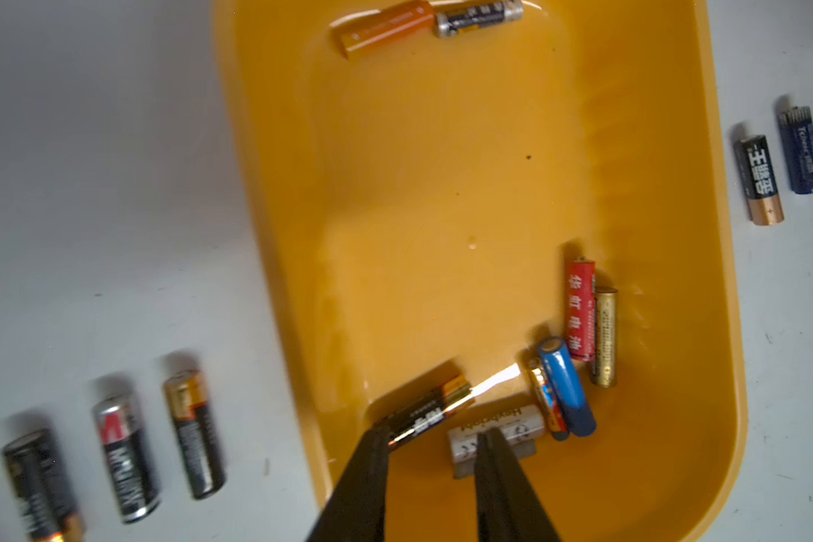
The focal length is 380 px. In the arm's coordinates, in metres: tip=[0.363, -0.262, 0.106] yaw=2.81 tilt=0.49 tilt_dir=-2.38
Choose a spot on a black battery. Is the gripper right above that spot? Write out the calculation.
Black battery: pixel (120, 429)
Where the gripper would land: (391, 335)
Offset right in the image: about -0.110 m
Offset up in the image: about -0.027 m
Image right, in the arm's axes = (cos(yaw), sin(yaw)) = (cos(2.81), sin(2.81)) = (-0.946, 0.326)
Image up, in the arm's axes = (-sin(yaw), cos(yaw)) = (-0.326, -0.946)
Move = offset right * image right + offset up * image up = -0.110 * (-0.946, 0.326) + (-0.027) * (-0.326, -0.946) = (0.113, -0.010) m
Target = tip + move = (0.363, -0.262) + (0.113, -0.010) = (0.476, -0.272) m
Length of the move = sqrt(0.113^2 + (-0.010)^2) = 0.113 m
Lined up (within 0.02 m)? 0.113 >= 0.02, so no
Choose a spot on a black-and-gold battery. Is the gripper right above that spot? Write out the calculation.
Black-and-gold battery: pixel (31, 455)
Where the gripper would land: (391, 335)
Offset right in the image: about -0.141 m
Offset up in the image: about -0.034 m
Image right, in the arm's axes = (cos(yaw), sin(yaw)) = (cos(2.81), sin(2.81)) = (-0.946, 0.326)
Image up, in the arm's axes = (-sin(yaw), cos(yaw)) = (-0.326, -0.946)
Move = offset right * image right + offset up * image up = -0.141 * (-0.946, 0.326) + (-0.034) * (-0.326, -0.946) = (0.144, -0.014) m
Target = tip + move = (0.363, -0.262) + (0.144, -0.014) = (0.507, -0.276) m
Length of the move = sqrt(0.144^2 + (-0.014)^2) = 0.145 m
Lined up (within 0.02 m)? 0.145 >= 0.02, so no
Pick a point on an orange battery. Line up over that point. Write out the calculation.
Orange battery: pixel (404, 18)
Where the gripper would land: (391, 335)
Offset right in the image: about 0.005 m
Offset up in the image: about 0.135 m
Image right, in the arm's axes = (cos(yaw), sin(yaw)) = (cos(2.81), sin(2.81)) = (-0.946, 0.326)
Image up, in the arm's axes = (-sin(yaw), cos(yaw)) = (-0.326, -0.946)
Move = offset right * image right + offset up * image up = 0.005 * (-0.946, 0.326) + 0.135 * (-0.326, -0.946) = (-0.049, -0.126) m
Target = tip + move = (0.363, -0.262) + (-0.049, -0.126) = (0.314, -0.388) m
Length of the move = sqrt((-0.049)^2 + (-0.126)^2) = 0.135 m
Lined up already (within 0.02 m)? 0.135 >= 0.02, so no
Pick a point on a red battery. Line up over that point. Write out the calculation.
Red battery: pixel (580, 268)
Where the gripper would land: (391, 335)
Offset right in the image: about 0.094 m
Offset up in the image: about 0.029 m
Image right, in the arm's axes = (cos(yaw), sin(yaw)) = (cos(2.81), sin(2.81)) = (-0.946, 0.326)
Image up, in the arm's axes = (-sin(yaw), cos(yaw)) = (-0.326, -0.946)
Move = offset right * image right + offset up * image up = 0.094 * (-0.946, 0.326) + 0.029 * (-0.326, -0.946) = (-0.098, 0.003) m
Target = tip + move = (0.363, -0.262) + (-0.098, 0.003) = (0.265, -0.259) m
Length of the move = sqrt((-0.098)^2 + 0.003^2) = 0.098 m
Lined up already (within 0.02 m)? 0.098 >= 0.02, so no
